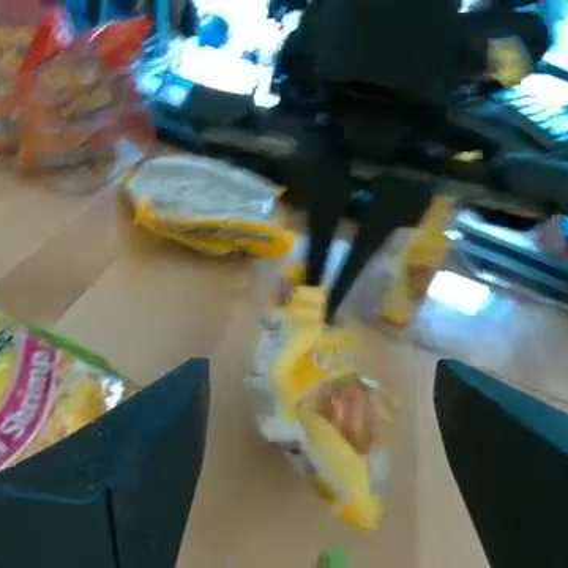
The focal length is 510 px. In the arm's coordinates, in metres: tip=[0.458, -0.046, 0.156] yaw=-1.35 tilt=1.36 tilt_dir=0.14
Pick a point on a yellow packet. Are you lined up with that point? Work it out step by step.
Yellow packet: pixel (0, 387)
Going straight down, the gripper lands: below the image
Error right in the image: about -0.090 m
Error up in the image: about 0.071 m
Image right, in the arm's axes = (cos(yaw), sin(yaw)) = (cos(-1.35), sin(-1.35)) = (0.219, -0.976)
Image up, in the arm's axes = (-sin(yaw), cos(yaw)) = (0.976, 0.219)
Move = error right * image right + error up * image up = -0.090 * (0.219, -0.976) + 0.071 * (0.976, 0.219) = (0.050, 0.103) m
Goal = tip + move = (0.458, -0.046) + (0.050, 0.103) = (0.508, 0.057) m
Length of the move = sqrt(0.050^2 + 0.103^2) = 0.114 m
Lined up (within 0.02 m)? 0.114 >= 0.02, so no
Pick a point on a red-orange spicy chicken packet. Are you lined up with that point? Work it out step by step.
Red-orange spicy chicken packet: pixel (81, 103)
Going straight down, the gripper lands: below the image
Error right in the image: about -0.146 m
Error up in the image: about 0.332 m
Image right, in the arm's axes = (cos(yaw), sin(yaw)) = (cos(-1.35), sin(-1.35)) = (0.219, -0.976)
Image up, in the arm's axes = (-sin(yaw), cos(yaw)) = (0.976, 0.219)
Move = error right * image right + error up * image up = -0.146 * (0.219, -0.976) + 0.332 * (0.976, 0.219) = (0.292, 0.215) m
Goal = tip + move = (0.458, -0.046) + (0.292, 0.215) = (0.750, 0.169) m
Length of the move = sqrt(0.292^2 + 0.215^2) = 0.363 m
Lined up (within 0.02 m)? 0.363 >= 0.02, so no
